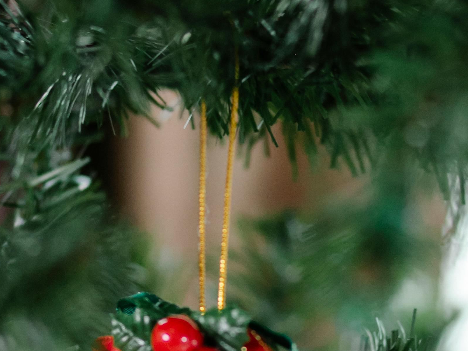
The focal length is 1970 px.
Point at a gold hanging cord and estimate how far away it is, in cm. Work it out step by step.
Position in the image: (204, 199)
Endpoints: (201, 311), (237, 55)
Apparent size = sqrt((237 - 201)^2 + (311 - 55)^2) = 259 px
True size ≈ 6.2 cm
Distance = focal length * true size / apparent size = 1970 * 6.2 / 259 = 47.2 cm
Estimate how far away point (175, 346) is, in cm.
43.7
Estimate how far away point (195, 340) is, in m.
0.44
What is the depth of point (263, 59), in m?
0.47
